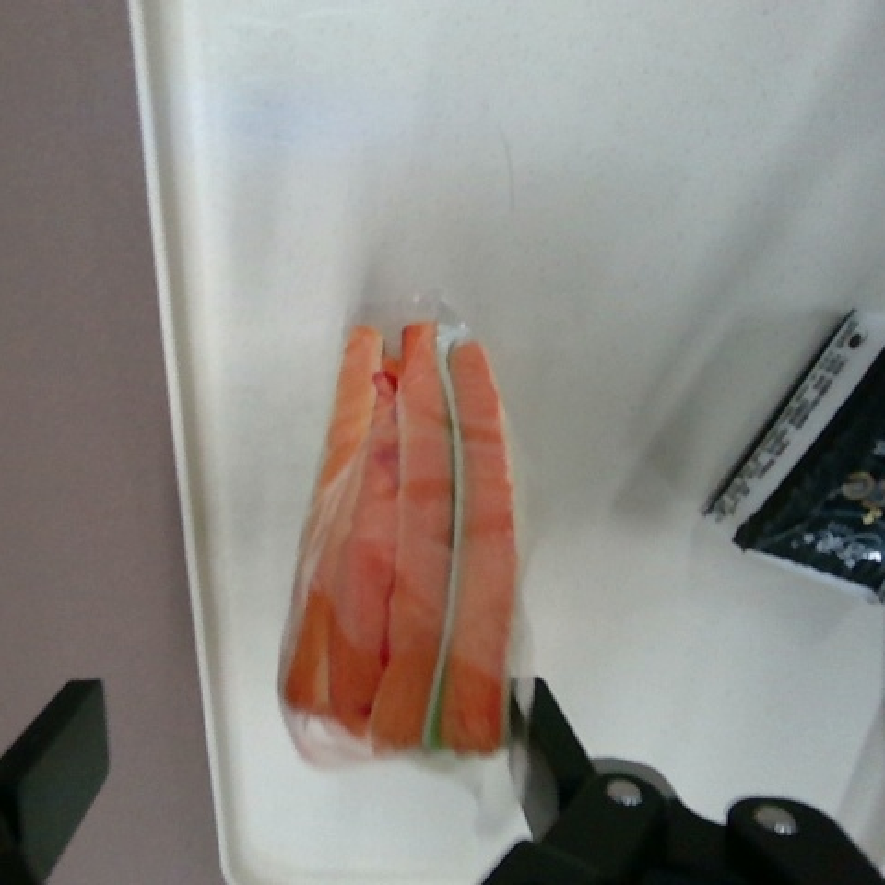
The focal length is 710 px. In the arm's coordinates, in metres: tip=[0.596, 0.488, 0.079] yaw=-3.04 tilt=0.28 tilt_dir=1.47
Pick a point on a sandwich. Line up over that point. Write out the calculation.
Sandwich: pixel (406, 544)
Spot straight below the gripper: (313, 687)
Error right in the image: about 0.020 m
Error up in the image: about 0.031 m
Image right, in the arm's axes = (cos(yaw), sin(yaw)) = (cos(-3.04), sin(-3.04)) = (-0.995, -0.101)
Image up, in the arm's axes = (-sin(yaw), cos(yaw)) = (0.101, -0.995)
Move = error right * image right + error up * image up = 0.020 * (-0.995, -0.101) + 0.031 * (0.101, -0.995) = (-0.017, -0.033) m
Goal = tip + move = (0.596, 0.488) + (-0.017, -0.033) = (0.579, 0.455) m
Length of the move = sqrt((-0.017)^2 + (-0.033)^2) = 0.037 m
Lined up before the move (within 0.02 m)? 0.037 >= 0.02, so no
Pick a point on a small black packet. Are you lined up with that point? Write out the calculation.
Small black packet: pixel (841, 463)
Spot straight below the gripper: (313, 687)
Error right in the image: about 0.137 m
Error up in the image: about 0.026 m
Image right, in the arm's axes = (cos(yaw), sin(yaw)) = (cos(-3.04), sin(-3.04)) = (-0.995, -0.101)
Image up, in the arm's axes = (-sin(yaw), cos(yaw)) = (0.101, -0.995)
Move = error right * image right + error up * image up = 0.137 * (-0.995, -0.101) + 0.026 * (0.101, -0.995) = (-0.134, -0.040) m
Goal = tip + move = (0.596, 0.488) + (-0.134, -0.040) = (0.462, 0.448) m
Length of the move = sqrt((-0.134)^2 + (-0.040)^2) = 0.140 m
Lined up (within 0.02 m)? 0.140 >= 0.02, so no
